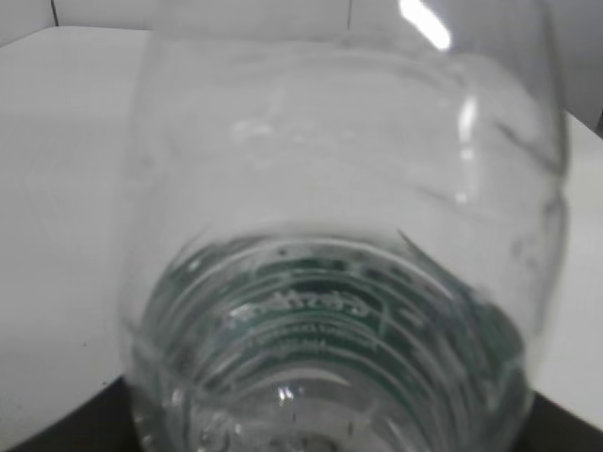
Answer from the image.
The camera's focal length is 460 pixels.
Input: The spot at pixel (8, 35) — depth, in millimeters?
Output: From the viewpoint of this photo, the spot at pixel (8, 35) is 552 millimetres away.
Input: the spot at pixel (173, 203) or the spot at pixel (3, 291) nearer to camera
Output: Of the spot at pixel (3, 291) and the spot at pixel (173, 203), the one nearer the lens is the spot at pixel (3, 291).
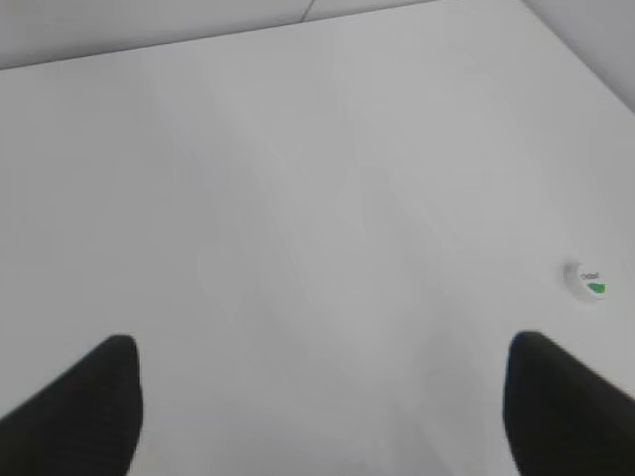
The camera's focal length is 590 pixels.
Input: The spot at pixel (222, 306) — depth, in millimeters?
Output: From the viewpoint of this photo, the spot at pixel (222, 306) is 334 millimetres away.
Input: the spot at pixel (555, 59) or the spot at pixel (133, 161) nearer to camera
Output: Of the spot at pixel (133, 161) and the spot at pixel (555, 59), the one nearer the lens is the spot at pixel (133, 161).
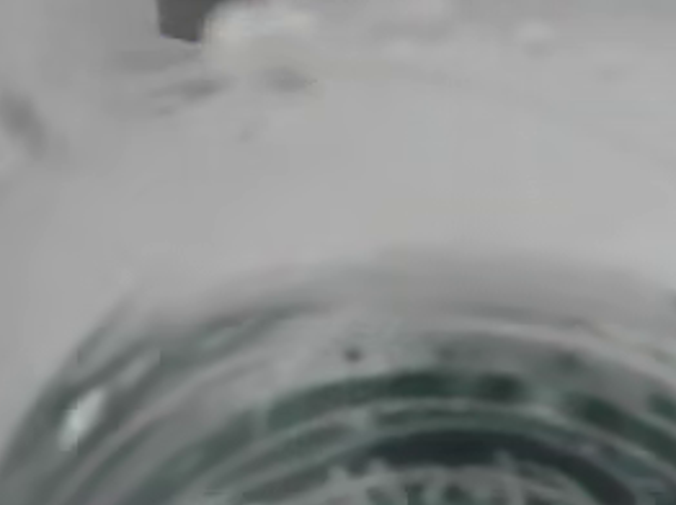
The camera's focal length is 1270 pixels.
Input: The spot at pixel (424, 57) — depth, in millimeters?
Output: From the viewpoint of this photo, the spot at pixel (424, 57) is 337 millimetres away.
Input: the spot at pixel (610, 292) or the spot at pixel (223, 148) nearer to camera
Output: Of the spot at pixel (223, 148) and the spot at pixel (610, 292), the one nearer the lens is the spot at pixel (610, 292).
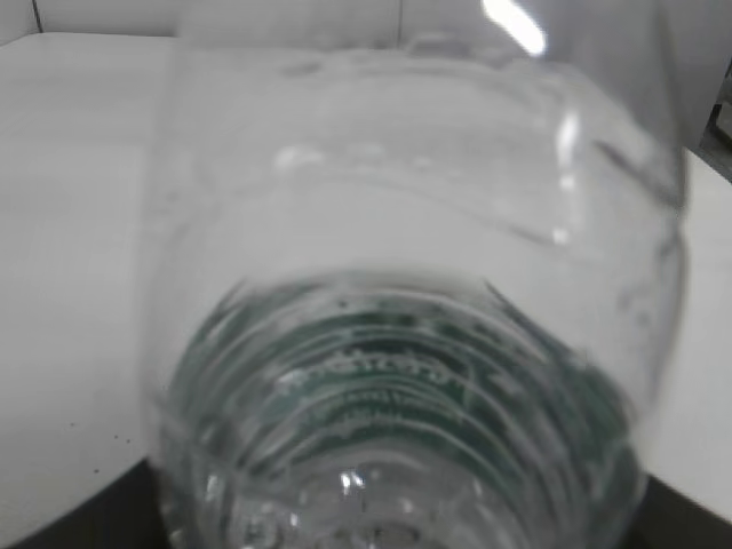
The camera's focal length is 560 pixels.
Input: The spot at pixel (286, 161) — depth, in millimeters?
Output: From the viewpoint of this photo, the spot at pixel (286, 161) is 345 millimetres away.
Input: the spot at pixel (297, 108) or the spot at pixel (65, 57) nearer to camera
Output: Of the spot at pixel (65, 57) and the spot at pixel (297, 108), the one nearer the lens is the spot at pixel (297, 108).
